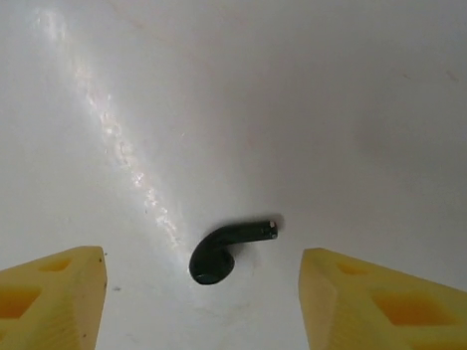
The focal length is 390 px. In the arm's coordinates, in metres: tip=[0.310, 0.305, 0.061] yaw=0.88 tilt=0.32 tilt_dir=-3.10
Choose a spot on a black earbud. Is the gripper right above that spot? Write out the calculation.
Black earbud: at (211, 264)
Going straight down, the gripper lands at: (229, 195)
Gap right in the picture ≈ -0.004 m
Gap up in the picture ≈ -0.022 m
Picture right, in the arm's axes = (cos(yaw), sin(yaw)) = (cos(0.88), sin(0.88)) = (0.637, 0.771)
Picture up, in the arm's axes = (-sin(yaw), cos(yaw)) = (-0.771, 0.637)
Move = gap right × picture right + gap up × picture up = -0.004 × (0.637, 0.771) + (-0.022) × (-0.771, 0.637) = (0.014, -0.017) m
New position = tip + move = (0.310, 0.305) + (0.014, -0.017) = (0.324, 0.288) m
Length of the move = √(0.014² + (-0.017)²) = 0.022 m
Lined up (within 0.02 m)? 0.022 ≥ 0.02, so no
